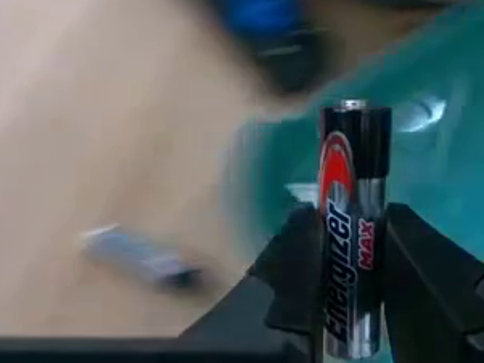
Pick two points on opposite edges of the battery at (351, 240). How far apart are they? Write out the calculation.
Real span ~ 4.9 cm
Endpoints: (348, 359), (356, 100)
Apparent span = sqrt((356 - 348)**2 + (359 - 100)**2) = 259 px
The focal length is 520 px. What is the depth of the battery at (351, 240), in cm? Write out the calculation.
Distance = focal length * real span / apparent span = 520 * 4.9 / 259 = 9.8 cm
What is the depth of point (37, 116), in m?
0.24
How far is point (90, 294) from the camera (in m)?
0.23
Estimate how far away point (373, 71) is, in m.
0.28
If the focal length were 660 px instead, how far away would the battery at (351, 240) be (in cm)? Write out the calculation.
Distance = focal length * real span / apparent span = 660 * 4.9 / 259 = 12.5 cm
